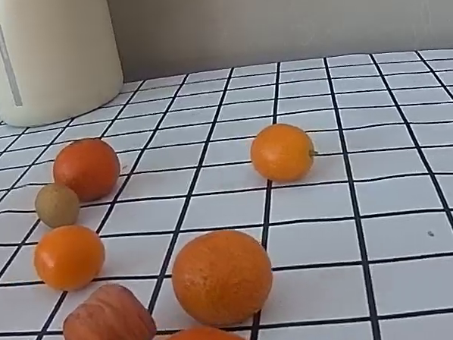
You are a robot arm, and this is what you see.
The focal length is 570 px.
[request] Name the side of the smaller orange at (283, 154) where the small tan fruit at (56, 205) isn't, right or left.
A. right
B. left
[reply] A. right
[request] Reading the picture upward from its lower edge, which comes last, the small orange at (69, 256) or the smaller orange at (283, 154)?
A. the smaller orange
B. the small orange
[reply] A. the smaller orange
[request] If the photo were flipped upside down, which of the small orange at (69, 256) or the smaller orange at (283, 154) would end up nearer the top edge?
A. the smaller orange
B. the small orange
[reply] B. the small orange
[request] If I want to set a napkin beside the small orange at (69, 256) on the side facing the smaller orange at (283, 154), which side of the small orange at (69, 256) is that in the image, right or left?
A. left
B. right
[reply] B. right
